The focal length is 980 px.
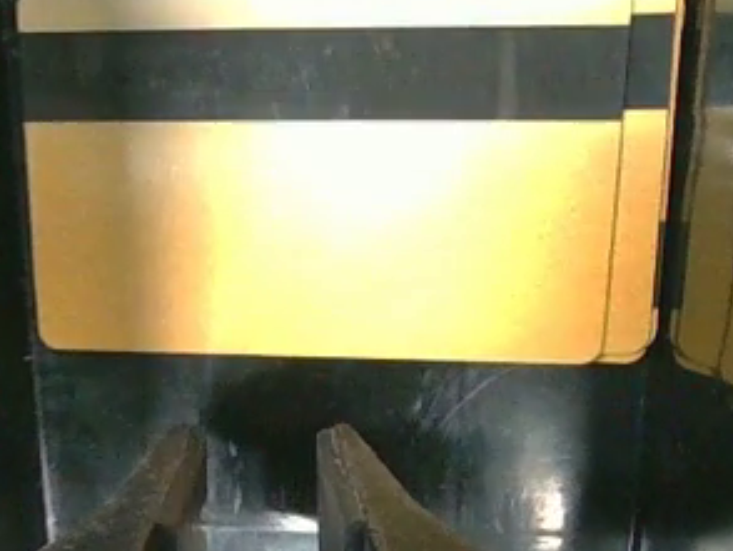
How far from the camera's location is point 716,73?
13.4 cm

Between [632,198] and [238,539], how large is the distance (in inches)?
3.25

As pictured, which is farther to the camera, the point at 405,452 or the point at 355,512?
the point at 405,452

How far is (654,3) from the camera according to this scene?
13.9 centimetres

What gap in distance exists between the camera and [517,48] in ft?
0.465

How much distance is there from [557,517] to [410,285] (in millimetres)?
45

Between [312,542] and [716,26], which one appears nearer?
[716,26]

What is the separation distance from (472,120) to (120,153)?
2.03 inches

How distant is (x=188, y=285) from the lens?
0.150 metres

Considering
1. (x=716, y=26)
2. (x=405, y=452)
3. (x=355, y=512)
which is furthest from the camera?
(x=405, y=452)

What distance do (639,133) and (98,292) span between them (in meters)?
0.083

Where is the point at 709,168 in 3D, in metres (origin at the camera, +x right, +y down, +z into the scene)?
(0.045, -0.014, 0.136)

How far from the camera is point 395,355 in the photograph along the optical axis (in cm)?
15.2

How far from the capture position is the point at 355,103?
0.472ft

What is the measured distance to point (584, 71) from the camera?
0.142 meters

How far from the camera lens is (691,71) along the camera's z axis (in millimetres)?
142

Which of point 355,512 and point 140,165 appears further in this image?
point 140,165

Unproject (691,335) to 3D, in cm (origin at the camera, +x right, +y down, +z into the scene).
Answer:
(4.5, 0.9, 14.1)

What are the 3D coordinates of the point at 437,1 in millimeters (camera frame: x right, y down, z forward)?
(9, -38, 139)

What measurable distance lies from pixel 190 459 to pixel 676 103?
0.083 meters

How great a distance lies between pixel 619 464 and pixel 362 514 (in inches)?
2.60

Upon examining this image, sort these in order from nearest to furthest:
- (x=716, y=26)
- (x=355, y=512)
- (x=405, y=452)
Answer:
(x=355, y=512) < (x=716, y=26) < (x=405, y=452)

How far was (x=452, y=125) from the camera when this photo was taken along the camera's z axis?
14.4 cm
